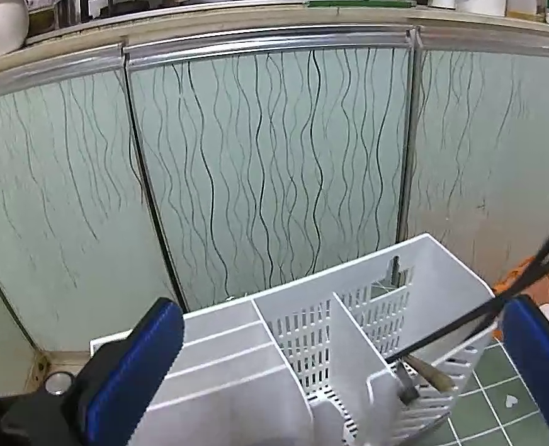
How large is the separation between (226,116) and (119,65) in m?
0.188

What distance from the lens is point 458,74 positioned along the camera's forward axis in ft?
1.802

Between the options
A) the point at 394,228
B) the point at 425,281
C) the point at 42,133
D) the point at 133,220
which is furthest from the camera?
the point at 394,228

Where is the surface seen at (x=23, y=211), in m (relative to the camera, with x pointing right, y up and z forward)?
(-0.488, 0.012, 0.632)

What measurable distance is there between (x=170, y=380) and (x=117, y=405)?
0.116 metres

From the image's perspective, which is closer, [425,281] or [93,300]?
[425,281]

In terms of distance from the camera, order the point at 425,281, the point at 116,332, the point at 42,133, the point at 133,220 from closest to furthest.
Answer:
the point at 425,281, the point at 42,133, the point at 133,220, the point at 116,332

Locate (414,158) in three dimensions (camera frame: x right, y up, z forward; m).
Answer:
(0.240, 0.111, 0.630)

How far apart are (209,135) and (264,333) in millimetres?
446

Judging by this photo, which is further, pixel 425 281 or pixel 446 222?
pixel 446 222

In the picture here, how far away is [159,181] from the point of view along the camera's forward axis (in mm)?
630

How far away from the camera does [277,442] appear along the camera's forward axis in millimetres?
202

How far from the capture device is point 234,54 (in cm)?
53.0

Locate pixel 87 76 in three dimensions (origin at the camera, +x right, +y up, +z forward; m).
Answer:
(-0.299, 0.216, 0.521)

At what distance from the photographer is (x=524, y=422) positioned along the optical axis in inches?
11.34

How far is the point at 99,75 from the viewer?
52.3 cm

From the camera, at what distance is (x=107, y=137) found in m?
0.579

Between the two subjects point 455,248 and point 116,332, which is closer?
point 455,248

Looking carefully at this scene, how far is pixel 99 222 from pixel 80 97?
22.6cm

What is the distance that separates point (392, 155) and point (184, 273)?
44.8 cm

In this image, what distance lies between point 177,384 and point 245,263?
0.555m

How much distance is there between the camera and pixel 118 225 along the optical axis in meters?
0.667

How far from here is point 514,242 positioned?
77.1cm
